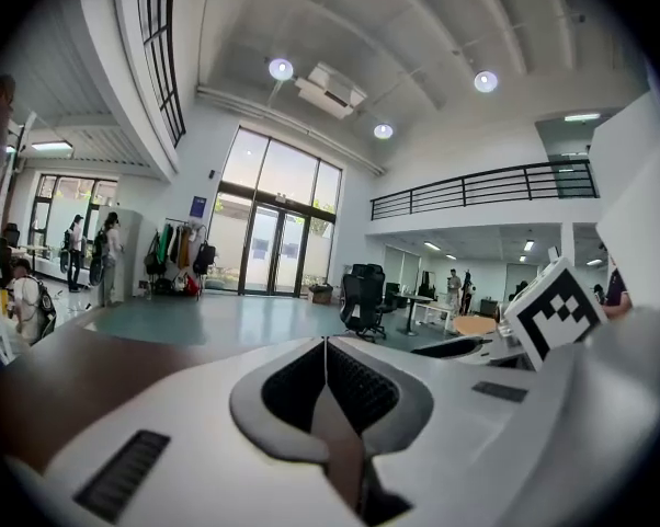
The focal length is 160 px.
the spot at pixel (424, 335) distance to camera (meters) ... 3.05
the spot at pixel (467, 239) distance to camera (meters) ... 3.96
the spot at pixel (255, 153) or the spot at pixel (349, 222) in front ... spot at pixel (255, 153)
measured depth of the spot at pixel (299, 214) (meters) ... 4.55
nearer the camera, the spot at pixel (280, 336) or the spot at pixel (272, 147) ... spot at pixel (280, 336)
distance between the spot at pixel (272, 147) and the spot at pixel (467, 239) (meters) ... 6.13
